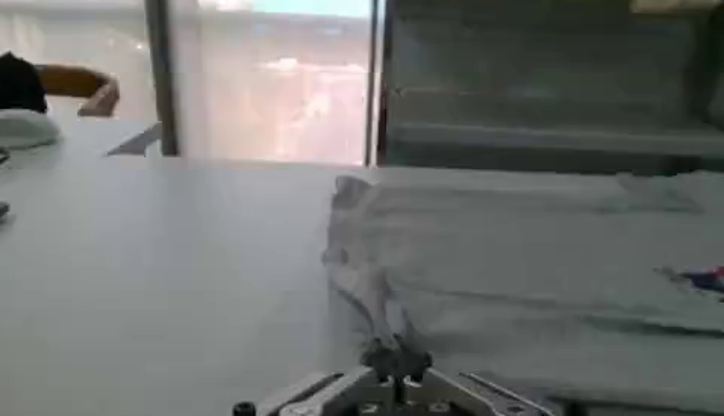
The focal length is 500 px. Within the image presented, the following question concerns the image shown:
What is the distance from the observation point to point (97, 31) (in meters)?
1.671

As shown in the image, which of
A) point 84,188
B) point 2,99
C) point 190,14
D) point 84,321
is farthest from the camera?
point 190,14

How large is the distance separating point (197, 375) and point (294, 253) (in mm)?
149

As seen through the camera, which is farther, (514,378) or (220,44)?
(220,44)

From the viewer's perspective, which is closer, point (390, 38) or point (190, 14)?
point (390, 38)

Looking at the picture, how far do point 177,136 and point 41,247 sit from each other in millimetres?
1487

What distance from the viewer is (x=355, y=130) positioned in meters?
1.728

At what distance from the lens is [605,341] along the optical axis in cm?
29.0

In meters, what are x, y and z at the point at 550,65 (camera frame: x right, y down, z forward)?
(0.544, -0.409, 1.461)

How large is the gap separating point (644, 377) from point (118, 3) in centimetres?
182.8

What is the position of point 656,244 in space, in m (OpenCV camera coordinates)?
(0.254, 0.032, 0.427)

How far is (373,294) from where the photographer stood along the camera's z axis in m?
0.320

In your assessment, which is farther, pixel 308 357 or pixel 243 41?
pixel 243 41

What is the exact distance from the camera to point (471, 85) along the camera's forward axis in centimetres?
148.5

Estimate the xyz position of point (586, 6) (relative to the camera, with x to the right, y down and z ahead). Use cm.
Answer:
(62.3, -55.6, 140.8)

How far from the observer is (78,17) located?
1657mm

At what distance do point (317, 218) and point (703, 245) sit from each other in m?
0.339

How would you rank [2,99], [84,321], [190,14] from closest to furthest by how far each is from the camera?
[84,321] → [2,99] → [190,14]

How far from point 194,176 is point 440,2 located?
3.550ft

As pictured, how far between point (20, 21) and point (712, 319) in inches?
79.58

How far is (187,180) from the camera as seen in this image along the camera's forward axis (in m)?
0.529

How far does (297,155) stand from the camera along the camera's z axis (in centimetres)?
177.5

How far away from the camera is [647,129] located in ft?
3.969
